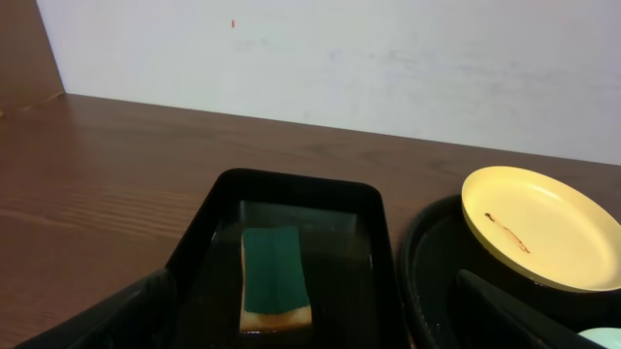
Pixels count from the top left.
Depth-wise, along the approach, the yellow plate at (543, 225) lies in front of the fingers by twenty-five centimetres.
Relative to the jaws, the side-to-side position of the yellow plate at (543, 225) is twenty-eight centimetres right.
